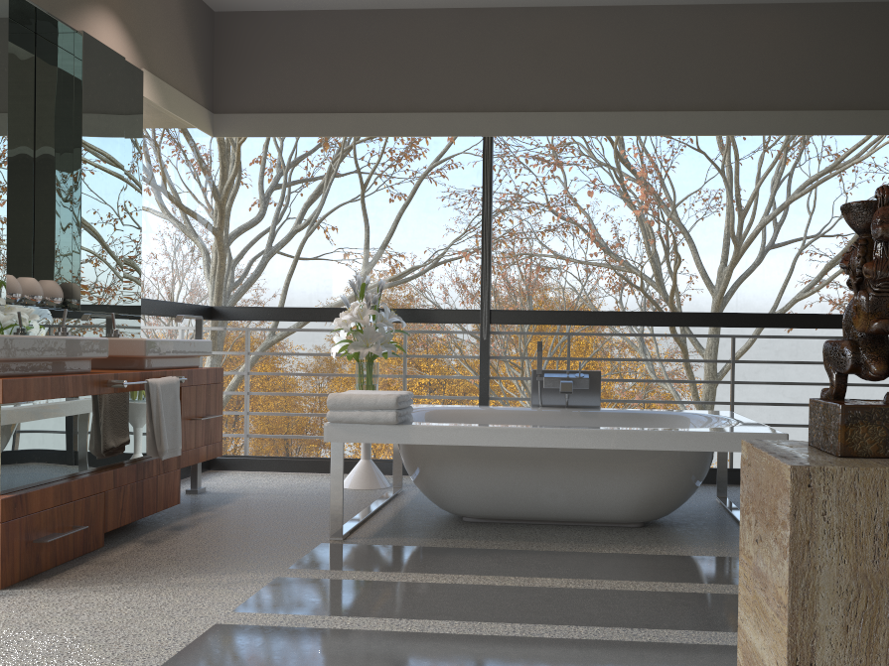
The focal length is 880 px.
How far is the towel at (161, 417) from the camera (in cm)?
393.0
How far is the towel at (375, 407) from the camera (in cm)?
389.8
